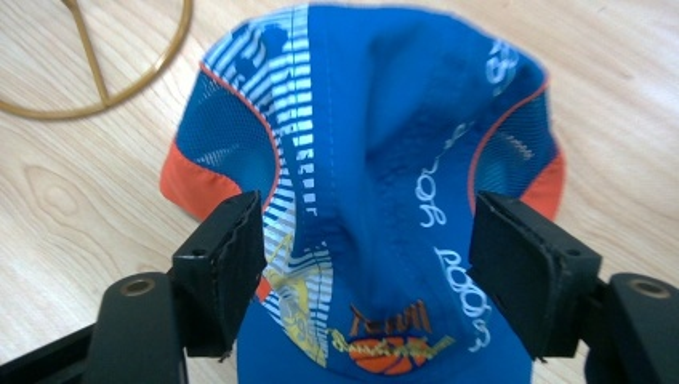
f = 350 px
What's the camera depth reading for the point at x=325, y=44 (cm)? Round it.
11
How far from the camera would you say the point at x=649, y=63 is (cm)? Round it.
23
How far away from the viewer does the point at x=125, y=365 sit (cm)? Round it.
5
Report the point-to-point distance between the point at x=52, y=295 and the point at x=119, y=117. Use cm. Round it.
11
